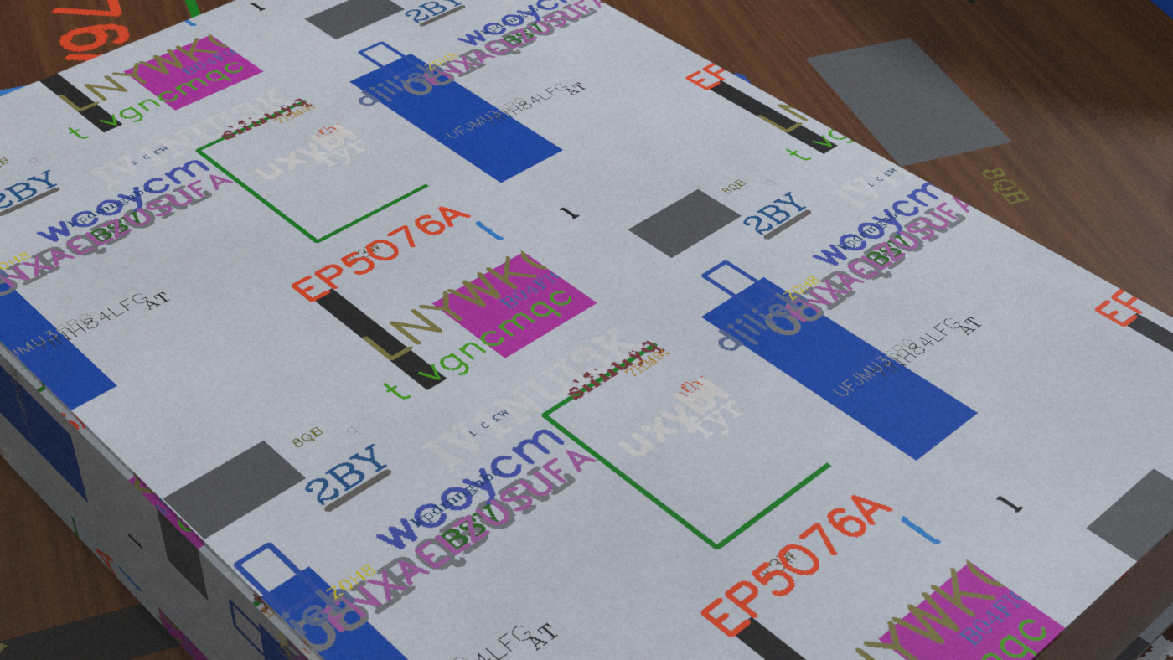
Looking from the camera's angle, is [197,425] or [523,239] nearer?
[197,425]

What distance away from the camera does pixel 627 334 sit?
0.849ft

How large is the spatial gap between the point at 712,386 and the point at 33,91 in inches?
5.54

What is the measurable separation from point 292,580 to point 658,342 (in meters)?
0.07

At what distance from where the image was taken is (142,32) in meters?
0.38

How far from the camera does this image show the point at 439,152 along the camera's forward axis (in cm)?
29.4

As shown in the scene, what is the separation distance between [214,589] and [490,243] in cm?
7.6

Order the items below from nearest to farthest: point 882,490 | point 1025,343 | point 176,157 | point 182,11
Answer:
point 882,490, point 1025,343, point 176,157, point 182,11

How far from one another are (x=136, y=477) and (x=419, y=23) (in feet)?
0.41

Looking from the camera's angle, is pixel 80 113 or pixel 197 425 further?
pixel 80 113

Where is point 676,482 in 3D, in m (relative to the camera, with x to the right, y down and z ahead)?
(0.013, 0.021, 0.236)

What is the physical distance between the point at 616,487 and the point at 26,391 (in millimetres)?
91

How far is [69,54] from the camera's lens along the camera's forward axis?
14.82 inches

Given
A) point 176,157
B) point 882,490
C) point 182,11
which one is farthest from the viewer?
point 182,11

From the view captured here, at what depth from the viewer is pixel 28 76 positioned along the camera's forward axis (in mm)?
369

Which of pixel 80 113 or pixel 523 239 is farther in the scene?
pixel 80 113

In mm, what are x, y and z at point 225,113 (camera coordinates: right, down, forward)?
(-64, -39, 302)

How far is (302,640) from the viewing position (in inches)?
8.45

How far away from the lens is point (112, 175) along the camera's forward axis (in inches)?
11.31

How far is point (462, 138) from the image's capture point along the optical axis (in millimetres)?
297

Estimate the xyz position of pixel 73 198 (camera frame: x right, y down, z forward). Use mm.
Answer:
(-86, -22, 282)

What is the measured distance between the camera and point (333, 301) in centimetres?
26.4

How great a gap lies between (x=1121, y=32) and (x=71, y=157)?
237 millimetres
